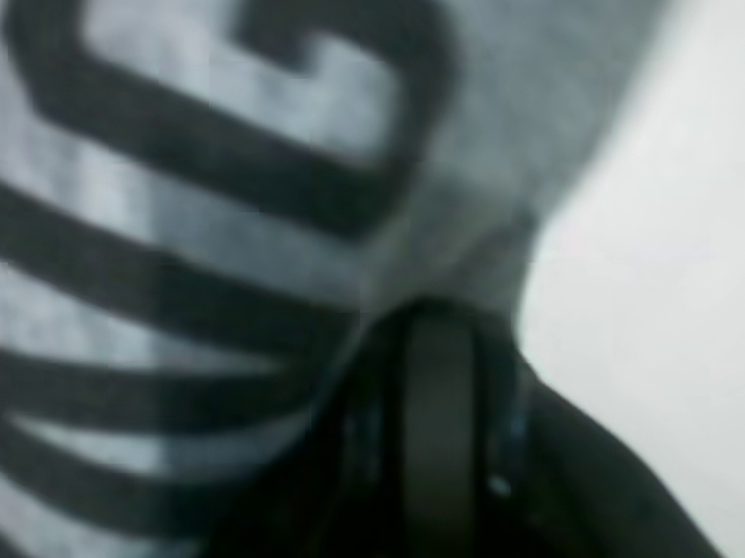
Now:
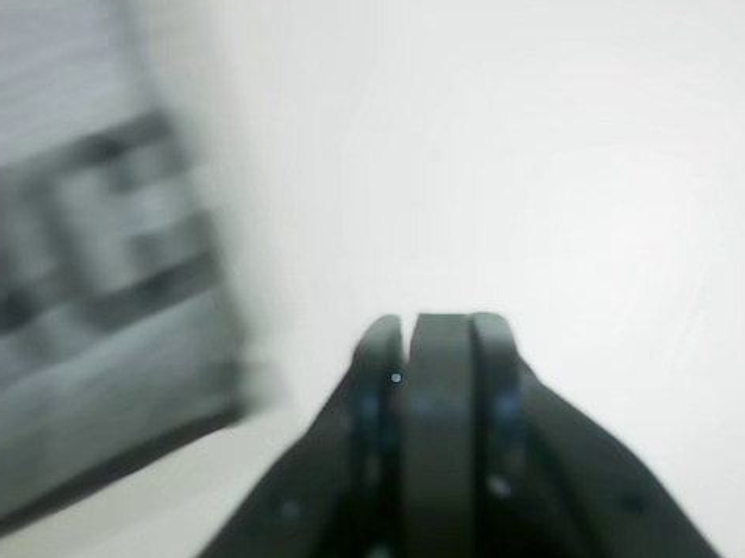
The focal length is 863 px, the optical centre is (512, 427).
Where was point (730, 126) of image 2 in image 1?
out of view
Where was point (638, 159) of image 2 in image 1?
out of view
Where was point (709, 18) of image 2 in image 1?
out of view
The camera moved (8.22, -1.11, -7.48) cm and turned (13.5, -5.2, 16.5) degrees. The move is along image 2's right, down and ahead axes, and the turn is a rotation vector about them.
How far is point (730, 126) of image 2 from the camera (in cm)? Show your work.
Match in image 1: out of view, so can't triangulate
Depth ≈ 17.7 cm
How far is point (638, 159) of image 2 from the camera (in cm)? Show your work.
Match in image 1: out of view, so can't triangulate
Depth ≈ 17.9 cm
